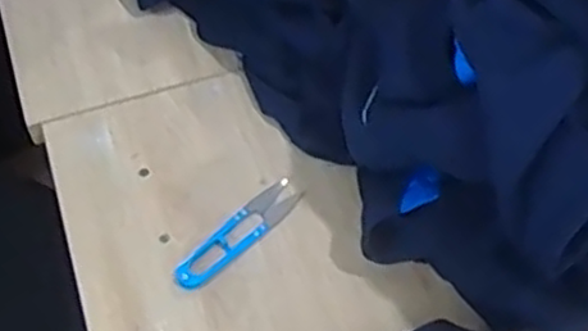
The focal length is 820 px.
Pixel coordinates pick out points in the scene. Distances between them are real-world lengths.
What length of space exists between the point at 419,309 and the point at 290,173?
149 millimetres

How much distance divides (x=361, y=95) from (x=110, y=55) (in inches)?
10.08

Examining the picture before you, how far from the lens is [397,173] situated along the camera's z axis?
57.4cm

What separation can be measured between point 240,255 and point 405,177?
0.450 ft

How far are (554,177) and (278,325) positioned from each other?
0.736 ft

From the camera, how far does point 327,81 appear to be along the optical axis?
65.7 cm

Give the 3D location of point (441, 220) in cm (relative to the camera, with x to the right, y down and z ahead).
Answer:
(9.7, 3.7, 55.0)

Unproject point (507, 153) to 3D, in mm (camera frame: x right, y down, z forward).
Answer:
(121, -6, 477)

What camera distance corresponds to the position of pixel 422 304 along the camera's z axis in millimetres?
592

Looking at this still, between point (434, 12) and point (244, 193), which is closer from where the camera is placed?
point (434, 12)

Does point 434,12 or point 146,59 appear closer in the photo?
point 434,12

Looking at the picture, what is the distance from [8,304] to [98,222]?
5.59 inches

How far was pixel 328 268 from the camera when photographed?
605 mm

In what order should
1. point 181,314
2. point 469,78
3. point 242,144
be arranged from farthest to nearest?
point 242,144 → point 181,314 → point 469,78

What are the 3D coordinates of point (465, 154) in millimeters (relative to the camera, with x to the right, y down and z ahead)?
(103, -6, 504)

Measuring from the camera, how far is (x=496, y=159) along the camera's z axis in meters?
0.48

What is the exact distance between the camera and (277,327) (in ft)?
1.91

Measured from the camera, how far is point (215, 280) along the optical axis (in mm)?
598

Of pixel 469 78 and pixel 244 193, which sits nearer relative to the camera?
pixel 469 78

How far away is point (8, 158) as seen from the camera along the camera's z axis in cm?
71.9

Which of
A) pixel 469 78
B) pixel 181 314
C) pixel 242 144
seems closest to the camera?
pixel 469 78

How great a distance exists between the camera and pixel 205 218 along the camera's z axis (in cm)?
63.1

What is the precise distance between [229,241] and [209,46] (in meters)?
0.20
